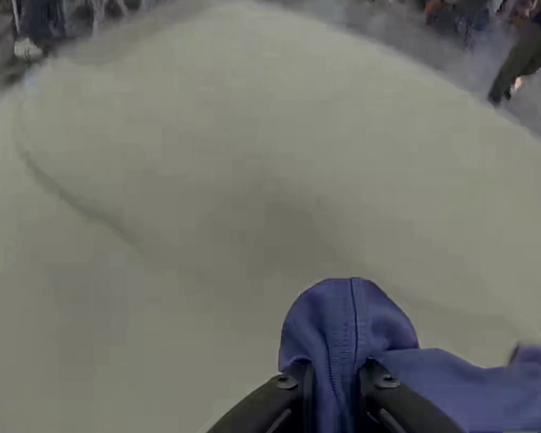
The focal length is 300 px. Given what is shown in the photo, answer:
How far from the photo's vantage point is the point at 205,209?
0.413 metres

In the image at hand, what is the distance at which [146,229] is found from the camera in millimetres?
384

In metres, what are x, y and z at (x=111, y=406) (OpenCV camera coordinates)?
(-0.181, 0.195, 0.261)

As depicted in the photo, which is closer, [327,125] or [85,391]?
[85,391]

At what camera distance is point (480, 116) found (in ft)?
2.473

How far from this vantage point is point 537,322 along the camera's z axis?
0.375 m

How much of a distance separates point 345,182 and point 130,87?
1.508 ft

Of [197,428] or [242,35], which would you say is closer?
[197,428]

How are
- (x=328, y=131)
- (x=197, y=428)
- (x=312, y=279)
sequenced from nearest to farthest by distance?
(x=197, y=428) → (x=312, y=279) → (x=328, y=131)

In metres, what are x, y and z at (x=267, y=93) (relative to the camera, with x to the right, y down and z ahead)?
(-0.012, -0.248, 0.591)

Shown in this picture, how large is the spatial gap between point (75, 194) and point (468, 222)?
2.160ft

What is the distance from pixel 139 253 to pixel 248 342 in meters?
0.172

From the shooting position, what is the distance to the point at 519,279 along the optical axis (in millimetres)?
423

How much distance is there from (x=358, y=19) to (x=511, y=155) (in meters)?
2.502

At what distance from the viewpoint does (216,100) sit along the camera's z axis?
0.555 meters

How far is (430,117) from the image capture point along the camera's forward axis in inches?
26.13

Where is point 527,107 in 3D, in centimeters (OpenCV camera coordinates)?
(282.9, -130.9, 244.2)

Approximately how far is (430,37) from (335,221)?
3.547 m

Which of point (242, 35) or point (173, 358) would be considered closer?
point (173, 358)

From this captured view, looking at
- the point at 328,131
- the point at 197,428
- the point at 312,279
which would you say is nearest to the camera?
the point at 197,428

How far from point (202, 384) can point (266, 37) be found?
0.814m

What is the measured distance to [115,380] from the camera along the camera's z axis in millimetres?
277

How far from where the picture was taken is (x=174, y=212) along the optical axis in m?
0.404
